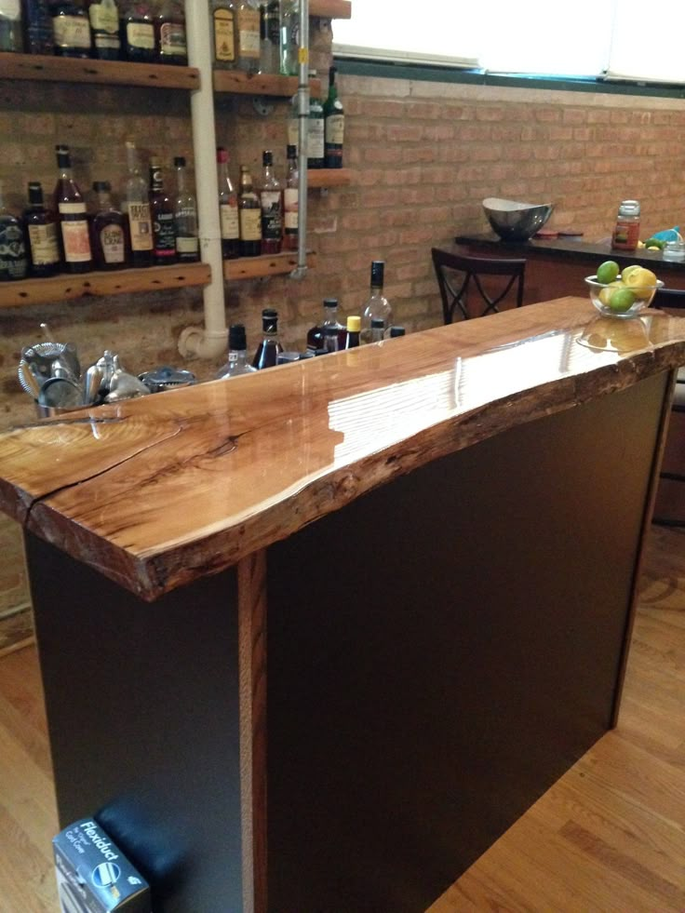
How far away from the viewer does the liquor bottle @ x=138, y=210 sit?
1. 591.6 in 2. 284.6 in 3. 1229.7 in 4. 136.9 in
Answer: 4. 136.9 in
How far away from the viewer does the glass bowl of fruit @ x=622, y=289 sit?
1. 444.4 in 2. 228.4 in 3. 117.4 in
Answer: 3. 117.4 in
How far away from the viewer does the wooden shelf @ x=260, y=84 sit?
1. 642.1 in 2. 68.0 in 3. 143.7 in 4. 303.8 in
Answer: 3. 143.7 in
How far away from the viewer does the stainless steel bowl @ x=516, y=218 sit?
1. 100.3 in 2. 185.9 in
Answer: 2. 185.9 in
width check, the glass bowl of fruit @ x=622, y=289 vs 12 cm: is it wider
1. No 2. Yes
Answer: 2. Yes
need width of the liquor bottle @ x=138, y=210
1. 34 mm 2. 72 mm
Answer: 2. 72 mm
